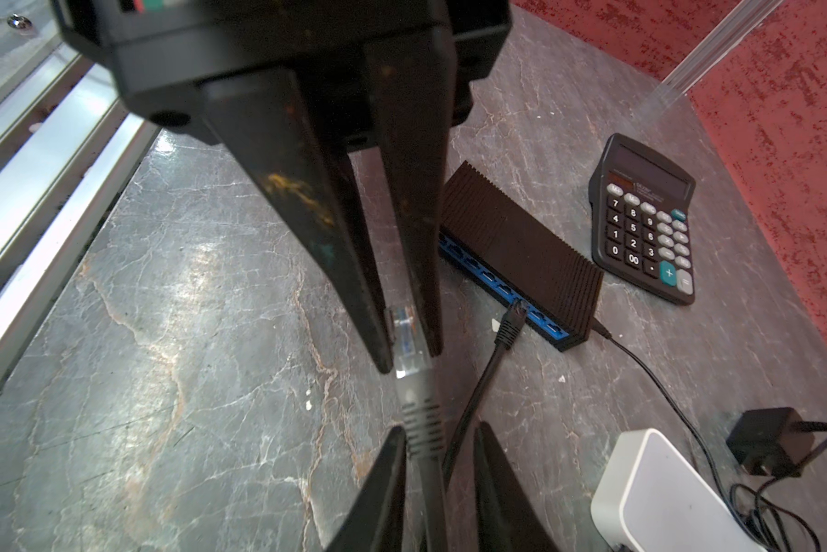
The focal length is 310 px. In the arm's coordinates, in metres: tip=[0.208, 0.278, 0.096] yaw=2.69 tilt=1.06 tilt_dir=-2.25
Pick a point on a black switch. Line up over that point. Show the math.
Black switch: at (520, 249)
Spot straight below the gripper: (432, 444)
Error right in the image ≈ 0.090 m
Error up in the image ≈ 0.124 m
Image right, in the arm's axes = (cos(yaw), sin(yaw)) = (cos(2.69), sin(2.69)) = (-0.900, 0.436)
Image up, in the arm's axes = (-sin(yaw), cos(yaw)) = (-0.436, -0.900)
Move = error right × image right + error up × image up = 0.090 × (-0.900, 0.436) + 0.124 × (-0.436, -0.900) = (-0.135, -0.072) m
Goal = tip + move = (0.208, 0.278) + (-0.135, -0.072) = (0.073, 0.206) m
Length of the move = √((-0.135)² + (-0.072)²) = 0.153 m
Lined up before the move (within 0.02 m)? 0.153 ≥ 0.02, so no
